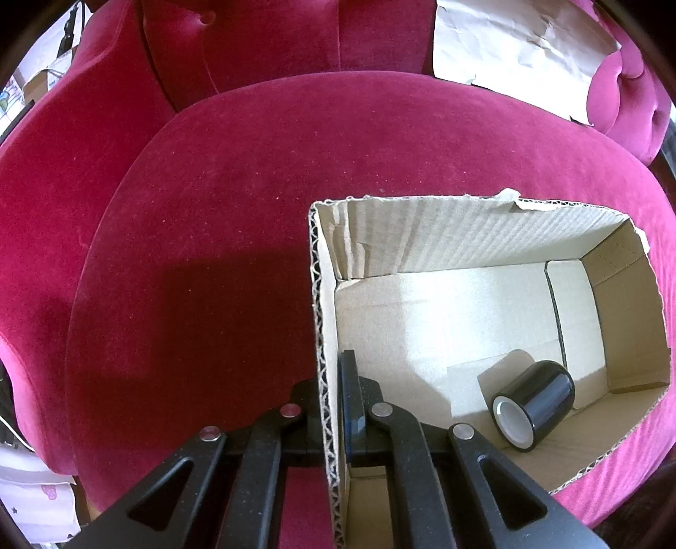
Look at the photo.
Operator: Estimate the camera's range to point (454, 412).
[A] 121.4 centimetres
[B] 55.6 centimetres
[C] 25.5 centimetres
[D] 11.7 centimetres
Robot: D
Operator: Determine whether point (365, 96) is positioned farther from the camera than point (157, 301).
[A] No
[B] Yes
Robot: B
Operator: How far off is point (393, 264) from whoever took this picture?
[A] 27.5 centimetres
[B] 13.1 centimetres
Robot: B
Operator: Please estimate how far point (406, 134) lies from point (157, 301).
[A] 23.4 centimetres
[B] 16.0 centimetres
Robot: A
